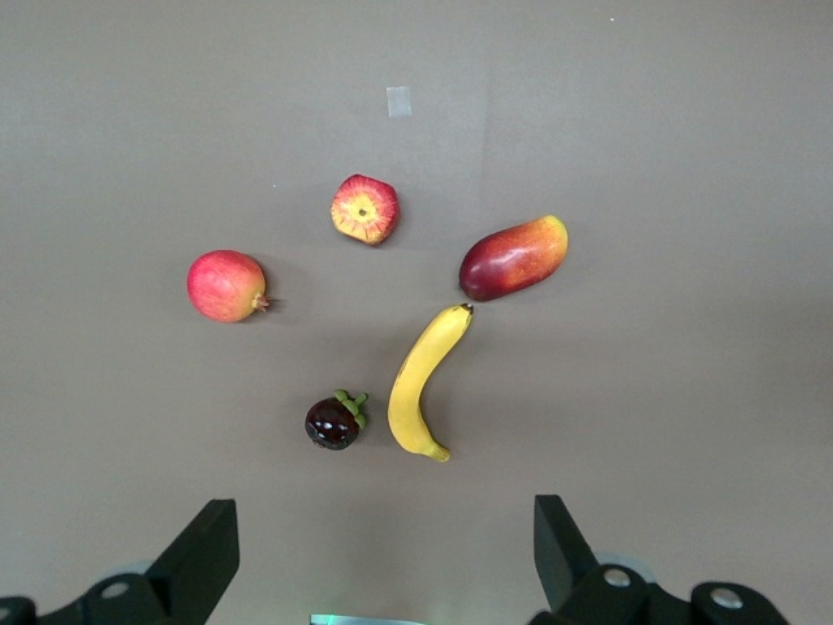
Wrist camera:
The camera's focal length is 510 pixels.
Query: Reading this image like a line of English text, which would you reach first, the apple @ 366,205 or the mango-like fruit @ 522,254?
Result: the apple
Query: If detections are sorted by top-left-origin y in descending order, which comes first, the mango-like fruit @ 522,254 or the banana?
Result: the banana
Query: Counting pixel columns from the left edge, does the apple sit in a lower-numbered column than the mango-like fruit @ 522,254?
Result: yes
